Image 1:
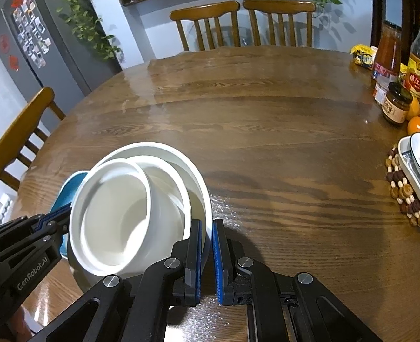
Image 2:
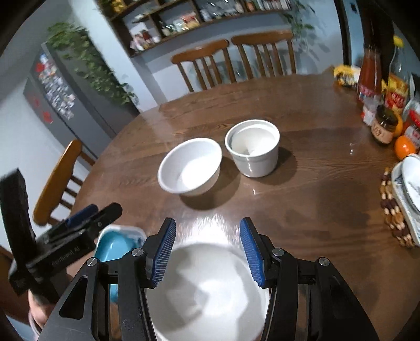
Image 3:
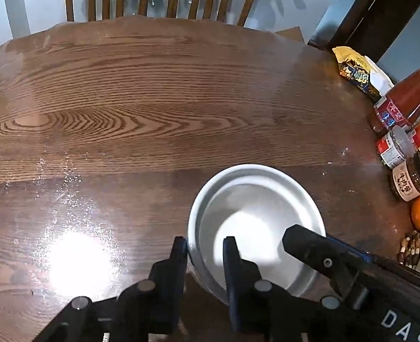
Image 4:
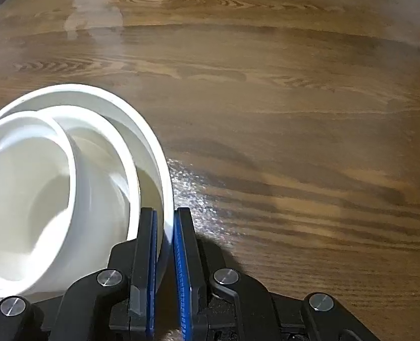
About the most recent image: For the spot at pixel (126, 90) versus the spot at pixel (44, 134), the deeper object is the spot at pixel (126, 90).
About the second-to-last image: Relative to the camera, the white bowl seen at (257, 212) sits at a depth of 144 millimetres.
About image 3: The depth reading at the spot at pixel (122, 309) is 59 millimetres.
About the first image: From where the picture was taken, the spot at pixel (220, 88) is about 397 millimetres away.
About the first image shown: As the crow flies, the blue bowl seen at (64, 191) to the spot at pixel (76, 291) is 164 millimetres.
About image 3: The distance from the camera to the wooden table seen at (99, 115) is 199 millimetres.
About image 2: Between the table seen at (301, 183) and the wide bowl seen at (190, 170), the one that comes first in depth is the table.
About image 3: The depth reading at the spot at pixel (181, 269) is 87 millimetres.
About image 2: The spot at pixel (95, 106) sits 949 millimetres from the camera.
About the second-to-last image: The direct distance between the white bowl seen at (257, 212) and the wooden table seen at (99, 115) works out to 176 millimetres.
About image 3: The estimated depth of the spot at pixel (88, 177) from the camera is 166 millimetres.
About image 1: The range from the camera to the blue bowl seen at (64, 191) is 263 millimetres.
